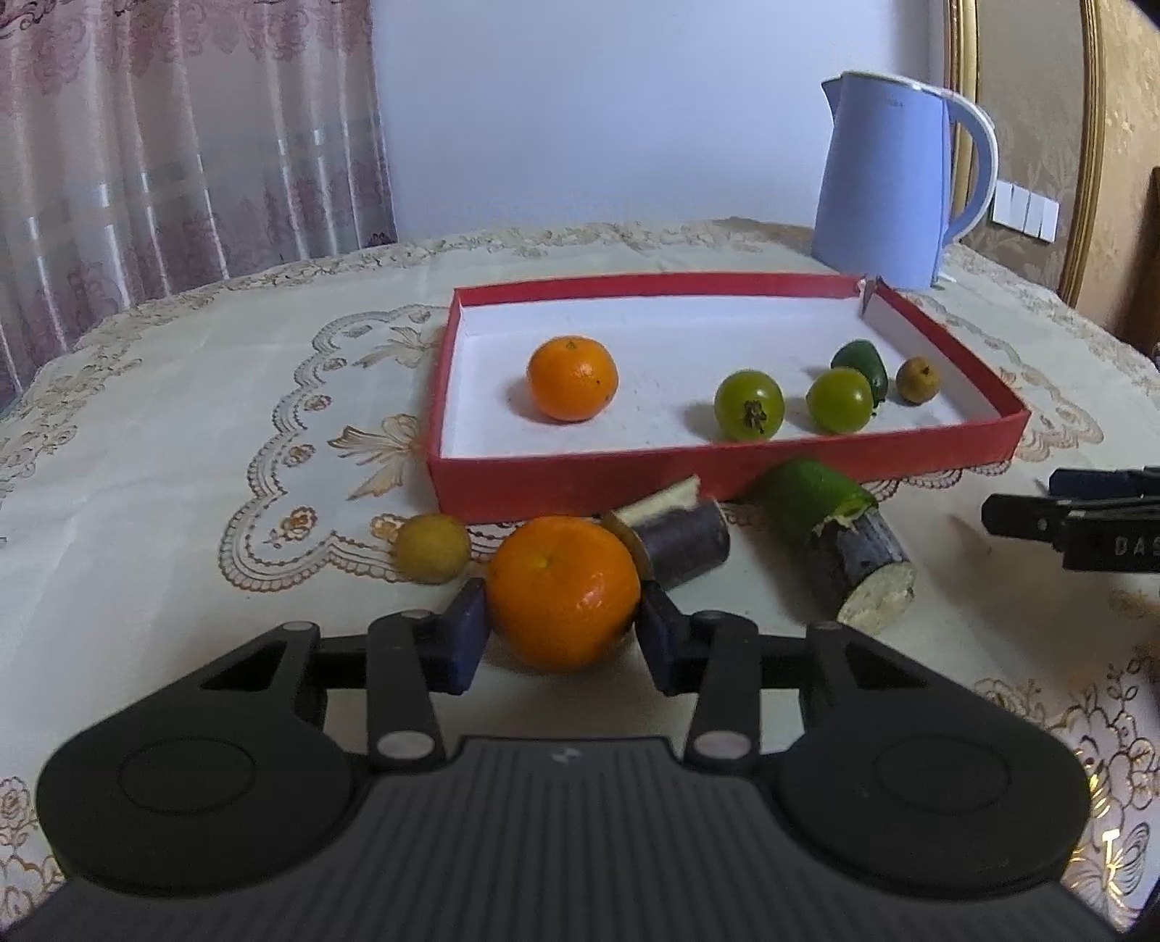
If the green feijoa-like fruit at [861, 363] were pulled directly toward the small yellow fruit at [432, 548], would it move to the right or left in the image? left
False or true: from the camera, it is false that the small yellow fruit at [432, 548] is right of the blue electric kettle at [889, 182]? true
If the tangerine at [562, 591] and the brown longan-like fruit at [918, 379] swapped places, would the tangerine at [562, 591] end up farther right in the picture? yes
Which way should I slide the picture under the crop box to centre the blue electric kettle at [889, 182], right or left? left
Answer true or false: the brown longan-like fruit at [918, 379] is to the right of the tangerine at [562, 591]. true
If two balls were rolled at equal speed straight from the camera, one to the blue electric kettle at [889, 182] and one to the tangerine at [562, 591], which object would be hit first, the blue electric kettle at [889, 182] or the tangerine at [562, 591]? the tangerine
